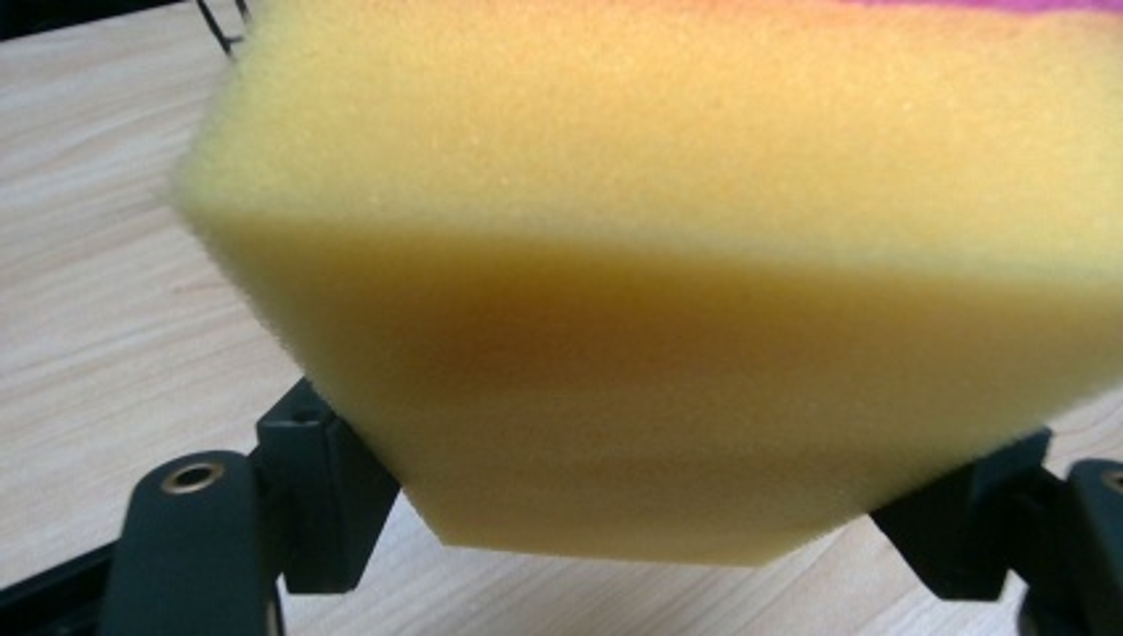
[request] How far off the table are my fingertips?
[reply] 9.4 cm
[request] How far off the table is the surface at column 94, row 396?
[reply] 0.0 cm
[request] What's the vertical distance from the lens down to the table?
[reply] 19.1 cm
